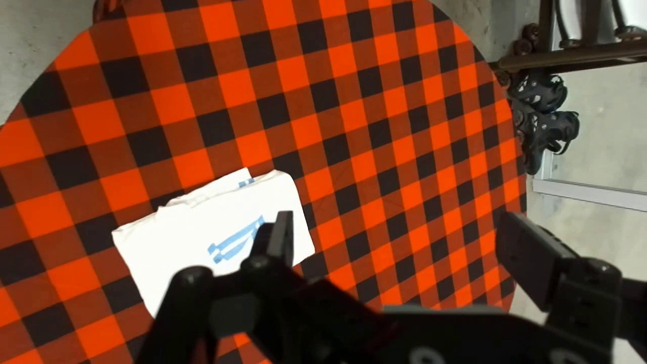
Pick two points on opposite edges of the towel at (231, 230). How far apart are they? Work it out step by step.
True size ≈ 22.7 cm
Endpoints: (128, 269), (301, 205)
Apparent size = √((301 − 128)² + (269 − 205)²) = 184 px
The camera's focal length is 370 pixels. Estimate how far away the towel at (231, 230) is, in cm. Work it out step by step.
Distance from the camera = focal length × true size ÷ apparent size = 370 × 22.7 ÷ 184 = 45.6 cm
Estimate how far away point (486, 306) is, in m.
0.735
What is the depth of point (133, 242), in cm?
43.5
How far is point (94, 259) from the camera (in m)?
0.424
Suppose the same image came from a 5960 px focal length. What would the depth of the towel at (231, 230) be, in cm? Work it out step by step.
Distance from the camera = focal length × true size ÷ apparent size = 5960 × 22.7 ÷ 184 = 735.3 cm
